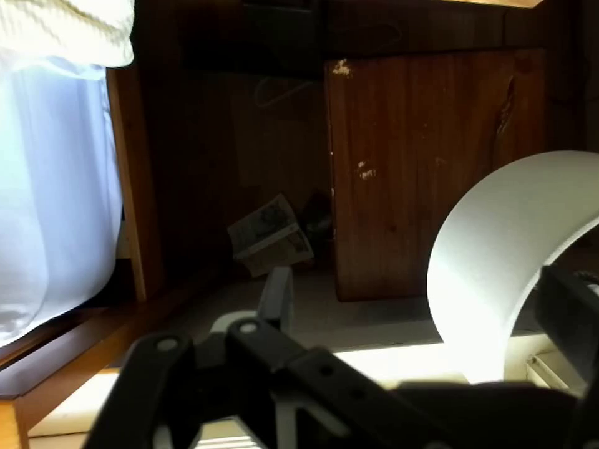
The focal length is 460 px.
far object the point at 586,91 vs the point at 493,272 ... The point at 586,91.
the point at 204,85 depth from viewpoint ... 49 inches.
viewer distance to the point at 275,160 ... 50 inches.
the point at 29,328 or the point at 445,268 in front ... The point at 445,268.
